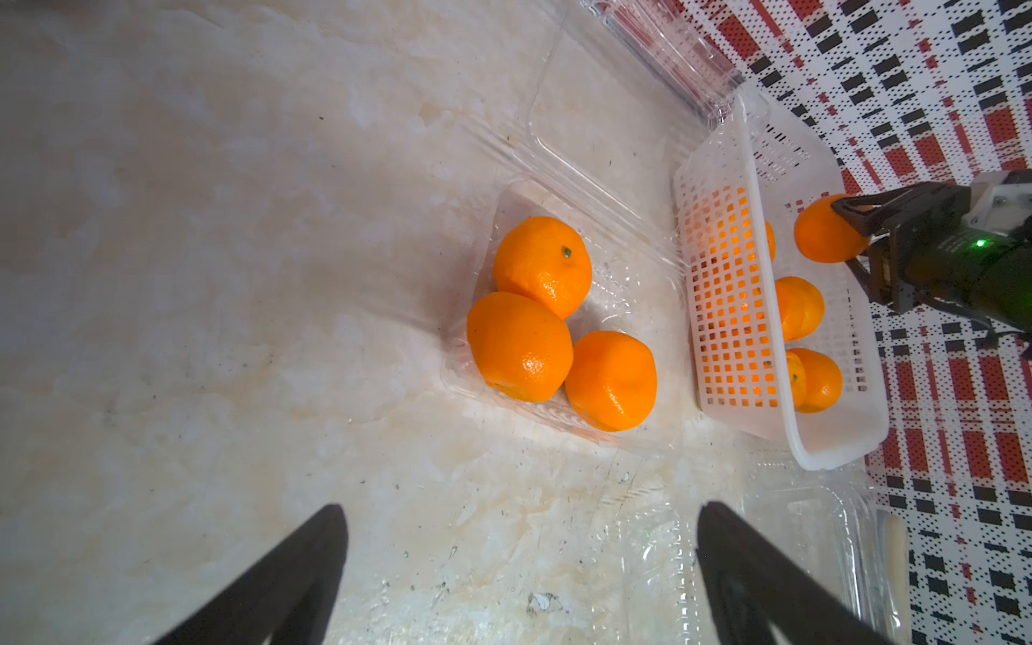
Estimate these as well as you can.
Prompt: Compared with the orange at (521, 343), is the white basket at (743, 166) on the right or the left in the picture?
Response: Right

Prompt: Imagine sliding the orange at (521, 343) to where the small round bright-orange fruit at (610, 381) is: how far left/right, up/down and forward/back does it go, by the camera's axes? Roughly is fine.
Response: 7cm to the right, 3cm down and 5cm forward

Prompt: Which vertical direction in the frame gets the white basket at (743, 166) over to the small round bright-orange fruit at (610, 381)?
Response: Down

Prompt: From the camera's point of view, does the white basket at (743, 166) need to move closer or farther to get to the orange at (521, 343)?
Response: Closer

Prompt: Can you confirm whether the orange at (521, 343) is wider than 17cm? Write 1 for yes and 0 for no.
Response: 0

